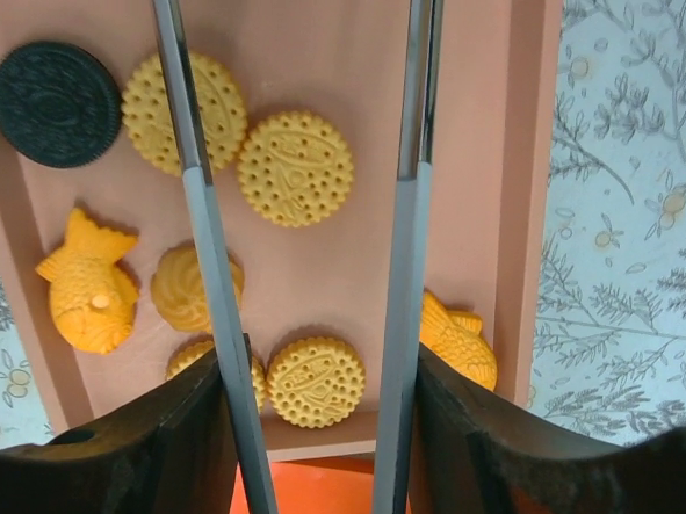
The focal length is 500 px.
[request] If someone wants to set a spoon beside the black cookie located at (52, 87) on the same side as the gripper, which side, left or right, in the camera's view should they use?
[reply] right
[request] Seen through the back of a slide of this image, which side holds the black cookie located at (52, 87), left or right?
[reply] right
